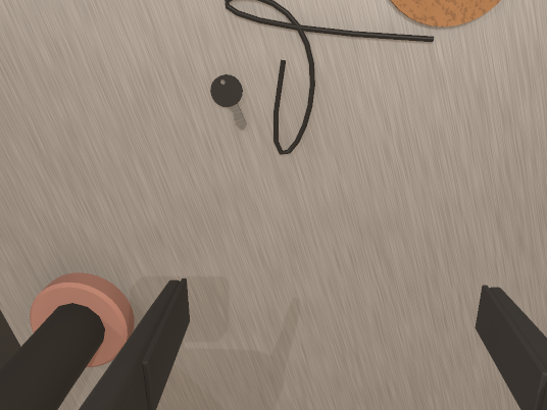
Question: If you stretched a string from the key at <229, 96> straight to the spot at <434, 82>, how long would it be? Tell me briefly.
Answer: That's roughly 155 millimeters.

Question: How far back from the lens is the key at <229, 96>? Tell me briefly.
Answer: 355 millimeters or so.

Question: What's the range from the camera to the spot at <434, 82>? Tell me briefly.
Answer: That's 342 millimeters.

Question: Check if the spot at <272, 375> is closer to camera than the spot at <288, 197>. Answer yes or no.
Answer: No

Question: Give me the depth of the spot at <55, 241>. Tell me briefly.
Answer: Somewhere near 417 millimeters.

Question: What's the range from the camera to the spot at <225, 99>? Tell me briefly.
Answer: Estimated at 356 millimeters.

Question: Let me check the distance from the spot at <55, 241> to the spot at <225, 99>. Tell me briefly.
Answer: Somewhere around 202 millimeters.

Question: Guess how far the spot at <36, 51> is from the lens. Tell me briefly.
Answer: Close to 359 millimeters.

